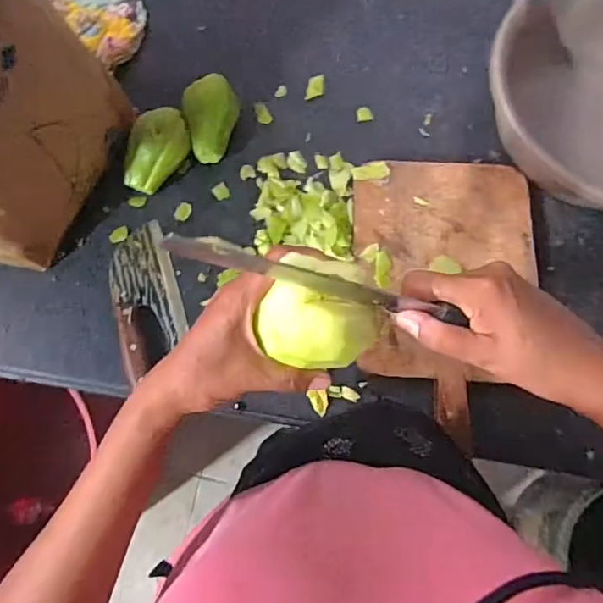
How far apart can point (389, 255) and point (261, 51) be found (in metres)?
0.378

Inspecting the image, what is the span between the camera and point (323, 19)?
0.781m

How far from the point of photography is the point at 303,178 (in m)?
0.732

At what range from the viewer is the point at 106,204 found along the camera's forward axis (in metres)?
0.713

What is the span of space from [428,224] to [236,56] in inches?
15.35

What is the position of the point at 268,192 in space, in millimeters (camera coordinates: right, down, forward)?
(-50, -160, 722)

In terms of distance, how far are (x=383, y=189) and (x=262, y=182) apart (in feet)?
0.565

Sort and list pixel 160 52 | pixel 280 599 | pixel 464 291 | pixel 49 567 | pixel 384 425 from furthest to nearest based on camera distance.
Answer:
pixel 160 52
pixel 384 425
pixel 49 567
pixel 464 291
pixel 280 599

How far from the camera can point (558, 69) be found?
2.496ft

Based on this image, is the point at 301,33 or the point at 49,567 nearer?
the point at 49,567

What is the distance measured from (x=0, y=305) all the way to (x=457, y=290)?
0.628 m

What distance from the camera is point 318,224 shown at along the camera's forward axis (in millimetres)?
713

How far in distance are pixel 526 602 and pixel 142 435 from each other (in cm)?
23.3

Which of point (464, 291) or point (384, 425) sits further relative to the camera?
point (384, 425)

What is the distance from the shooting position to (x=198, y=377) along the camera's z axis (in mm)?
350

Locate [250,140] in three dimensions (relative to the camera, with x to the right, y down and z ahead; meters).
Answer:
(-0.078, -0.245, 0.742)

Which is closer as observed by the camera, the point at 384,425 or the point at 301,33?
the point at 384,425

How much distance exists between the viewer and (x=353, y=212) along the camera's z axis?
2.368 feet

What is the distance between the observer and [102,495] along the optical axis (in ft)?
1.169

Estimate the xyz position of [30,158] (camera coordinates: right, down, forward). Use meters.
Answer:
(-0.343, -0.181, 0.615)

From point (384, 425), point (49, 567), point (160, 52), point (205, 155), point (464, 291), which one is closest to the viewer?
point (464, 291)

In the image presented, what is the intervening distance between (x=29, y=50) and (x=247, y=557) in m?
0.567

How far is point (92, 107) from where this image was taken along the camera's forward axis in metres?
0.619
